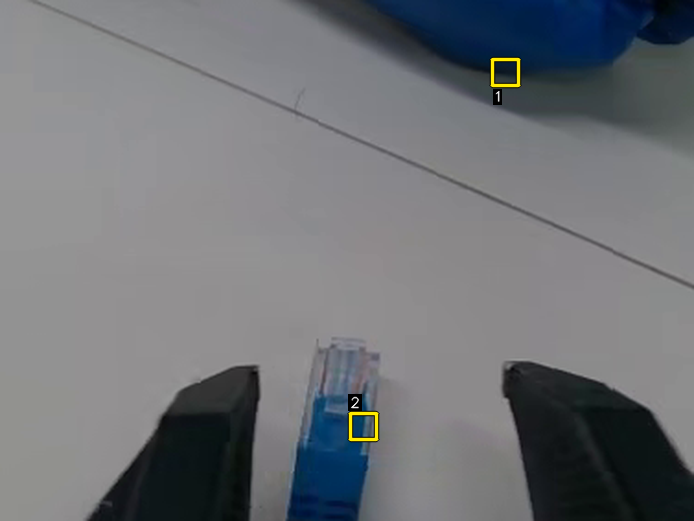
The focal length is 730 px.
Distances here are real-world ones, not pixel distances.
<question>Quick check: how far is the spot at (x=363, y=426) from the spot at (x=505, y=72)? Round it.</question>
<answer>15 cm.</answer>
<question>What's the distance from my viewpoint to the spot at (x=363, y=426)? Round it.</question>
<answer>11 cm.</answer>
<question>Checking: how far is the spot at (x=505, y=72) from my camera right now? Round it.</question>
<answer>23 cm.</answer>
